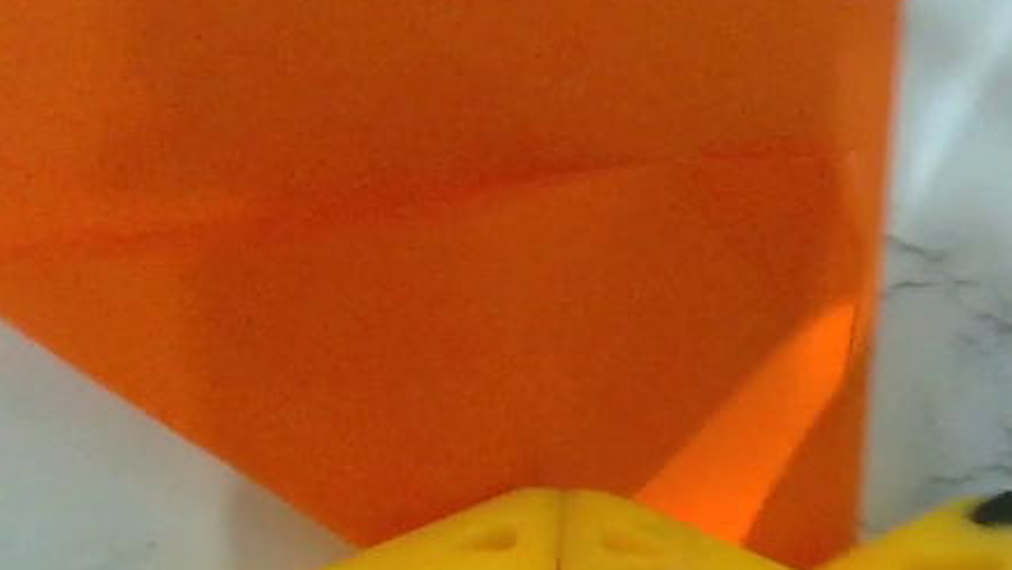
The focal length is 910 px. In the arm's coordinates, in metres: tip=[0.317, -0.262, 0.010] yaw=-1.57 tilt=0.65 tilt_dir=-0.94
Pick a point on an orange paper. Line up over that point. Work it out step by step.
Orange paper: pixel (392, 82)
Spot straight below the gripper: (559, 540)
Offset right in the image ≈ -0.018 m
Offset up in the image ≈ 0.047 m
Image right, in the arm's axes = (cos(yaw), sin(yaw)) = (cos(-1.57), sin(-1.57)) = (0.001, -1.000)
Image up, in the arm's axes = (-sin(yaw), cos(yaw)) = (1.000, 0.001)
Move = offset right × image right + offset up × image up = -0.018 × (0.001, -1.000) + 0.047 × (1.000, 0.001) = (0.047, 0.018) m
Goal = tip + move = (0.317, -0.262) + (0.047, 0.018) = (0.364, -0.244) m
Distance to move = √(0.047² + 0.018²) = 0.050 m
Lined up before moving (within 0.02 m)? 0.050 ≥ 0.02, so no
